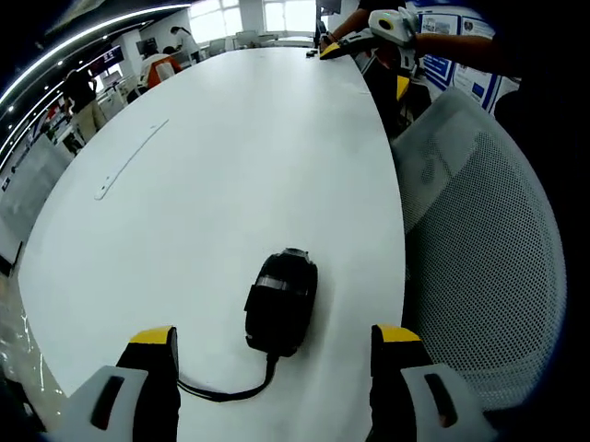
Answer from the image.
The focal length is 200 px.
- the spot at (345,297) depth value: 199 mm
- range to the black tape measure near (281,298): 121 mm
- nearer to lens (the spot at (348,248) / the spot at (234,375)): The spot at (234,375)
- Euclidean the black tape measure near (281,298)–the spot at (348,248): 133 mm
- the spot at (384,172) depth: 287 mm
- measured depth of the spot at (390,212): 249 mm
